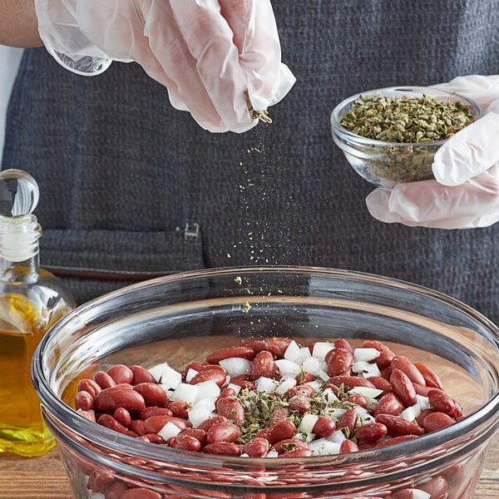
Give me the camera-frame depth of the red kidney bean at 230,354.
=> I'd estimate 44.2 centimeters.
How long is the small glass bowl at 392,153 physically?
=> Roughly 6.5 centimeters at its longest.
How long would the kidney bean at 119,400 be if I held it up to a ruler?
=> Looks like 1.9 centimeters.
